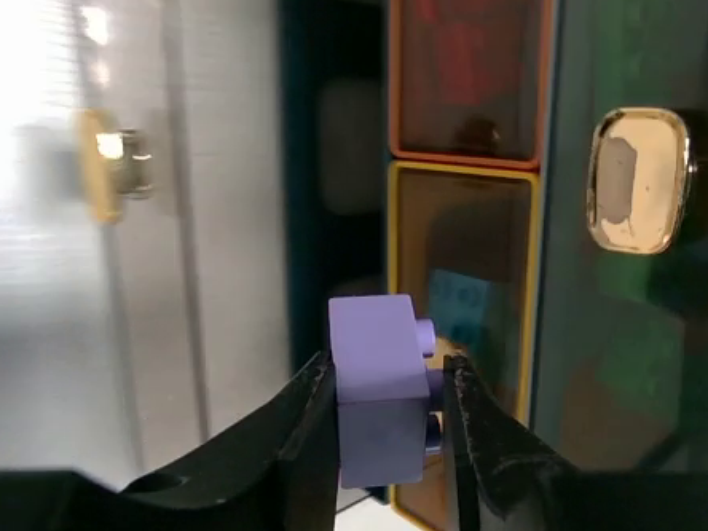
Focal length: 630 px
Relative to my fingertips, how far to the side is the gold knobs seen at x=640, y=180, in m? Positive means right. 0.065
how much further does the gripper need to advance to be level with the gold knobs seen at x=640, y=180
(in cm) 5.0
